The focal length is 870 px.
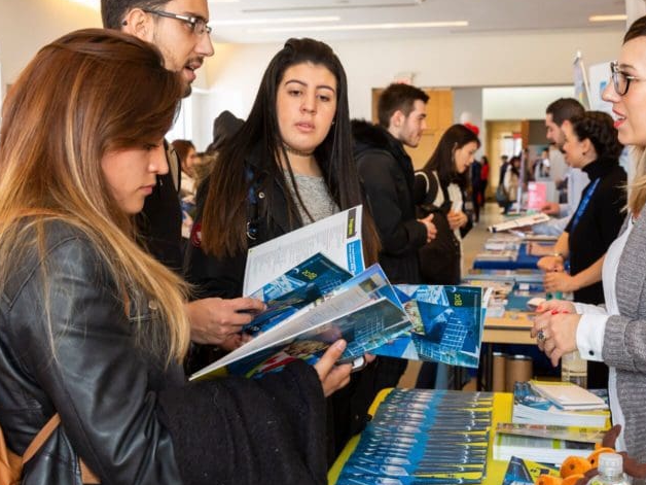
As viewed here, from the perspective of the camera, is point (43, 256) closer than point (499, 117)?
Yes

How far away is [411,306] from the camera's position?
150 centimetres

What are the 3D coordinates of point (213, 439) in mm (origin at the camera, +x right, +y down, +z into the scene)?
(-131, 234, 1032)

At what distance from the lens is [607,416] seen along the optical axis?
1888 millimetres

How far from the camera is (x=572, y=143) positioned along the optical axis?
4040 mm

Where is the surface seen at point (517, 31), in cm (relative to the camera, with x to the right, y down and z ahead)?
(327, -354, 1467)

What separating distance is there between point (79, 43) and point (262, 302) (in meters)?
0.50

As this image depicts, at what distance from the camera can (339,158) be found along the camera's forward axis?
223cm

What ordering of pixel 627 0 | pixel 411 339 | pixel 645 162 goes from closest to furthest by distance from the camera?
pixel 411 339, pixel 645 162, pixel 627 0

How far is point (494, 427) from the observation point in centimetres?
192

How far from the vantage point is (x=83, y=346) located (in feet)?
3.24

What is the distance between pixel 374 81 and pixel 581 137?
11691mm

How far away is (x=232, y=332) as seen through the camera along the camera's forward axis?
60.0 inches

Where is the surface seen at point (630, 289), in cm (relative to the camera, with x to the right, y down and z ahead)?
(57, 9, 161)

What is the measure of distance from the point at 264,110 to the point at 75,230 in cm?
120

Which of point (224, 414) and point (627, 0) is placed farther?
point (627, 0)

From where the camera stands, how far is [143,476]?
1003 millimetres

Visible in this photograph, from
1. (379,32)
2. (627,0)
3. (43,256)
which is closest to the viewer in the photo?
(43,256)

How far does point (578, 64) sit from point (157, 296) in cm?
616

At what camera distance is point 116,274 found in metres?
1.03

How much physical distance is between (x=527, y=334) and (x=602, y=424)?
1.51 meters

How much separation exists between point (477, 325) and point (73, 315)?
2.43ft

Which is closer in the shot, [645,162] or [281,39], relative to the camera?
[645,162]
